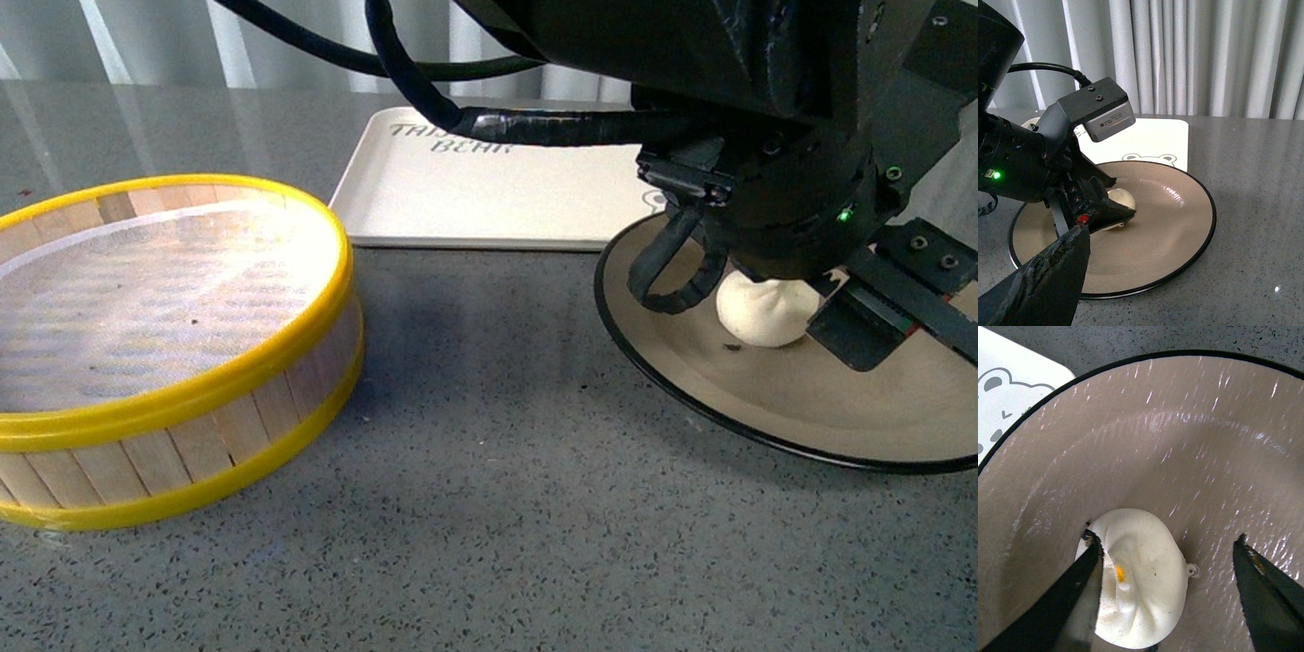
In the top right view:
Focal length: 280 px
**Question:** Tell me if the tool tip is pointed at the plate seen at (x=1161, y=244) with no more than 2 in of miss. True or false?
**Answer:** False.

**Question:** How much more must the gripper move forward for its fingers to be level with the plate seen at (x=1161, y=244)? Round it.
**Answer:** 14 cm.

